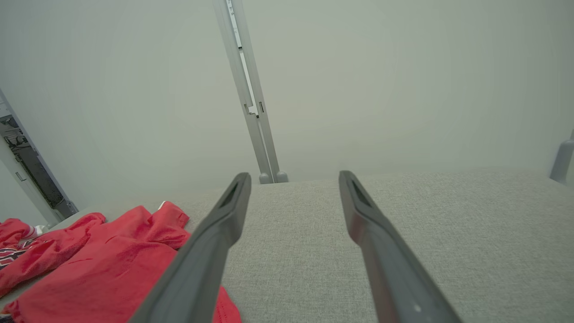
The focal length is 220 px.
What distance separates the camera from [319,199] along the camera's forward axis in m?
0.40

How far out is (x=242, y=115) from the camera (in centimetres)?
76.5

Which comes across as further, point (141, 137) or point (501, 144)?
point (141, 137)

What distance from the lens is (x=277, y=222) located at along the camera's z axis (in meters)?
0.35

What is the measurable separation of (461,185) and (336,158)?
43.8 cm

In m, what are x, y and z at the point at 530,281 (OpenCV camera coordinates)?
(0.237, 0.118, 0.202)

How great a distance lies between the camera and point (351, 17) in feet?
1.98

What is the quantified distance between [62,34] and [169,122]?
1.527 feet

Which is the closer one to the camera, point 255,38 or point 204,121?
point 255,38

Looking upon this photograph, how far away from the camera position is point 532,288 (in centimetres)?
19.5

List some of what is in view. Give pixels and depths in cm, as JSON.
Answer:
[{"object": "grey post", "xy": [247, 102], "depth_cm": 74.6}, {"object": "pale wall", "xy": [403, 67], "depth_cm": 63.5}]

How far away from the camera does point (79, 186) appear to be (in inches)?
39.79

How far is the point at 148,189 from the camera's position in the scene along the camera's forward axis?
3.140 feet

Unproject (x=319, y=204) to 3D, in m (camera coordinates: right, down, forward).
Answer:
(0.055, 0.075, 0.377)

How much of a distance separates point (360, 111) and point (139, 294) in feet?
2.24

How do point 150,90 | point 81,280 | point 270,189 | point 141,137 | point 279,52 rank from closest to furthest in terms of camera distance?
point 81,280 → point 270,189 → point 279,52 → point 150,90 → point 141,137

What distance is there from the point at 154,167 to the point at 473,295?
1015 mm

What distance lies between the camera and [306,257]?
279 millimetres
